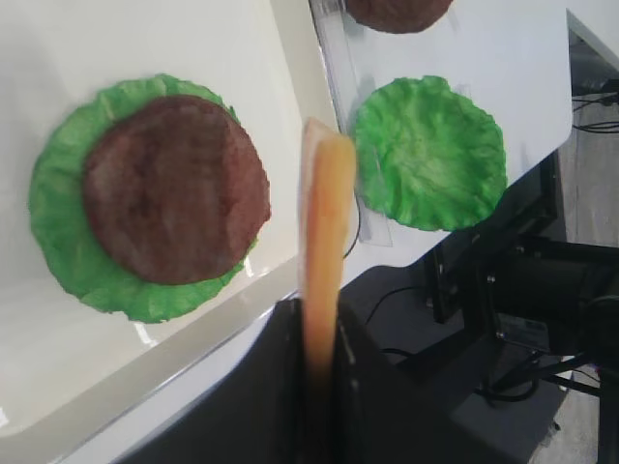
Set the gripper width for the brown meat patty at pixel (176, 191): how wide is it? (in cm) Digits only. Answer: 8.4
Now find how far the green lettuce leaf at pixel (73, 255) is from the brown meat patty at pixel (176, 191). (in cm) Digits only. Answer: 5.2
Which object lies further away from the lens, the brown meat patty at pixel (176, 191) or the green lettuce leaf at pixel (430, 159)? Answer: green lettuce leaf
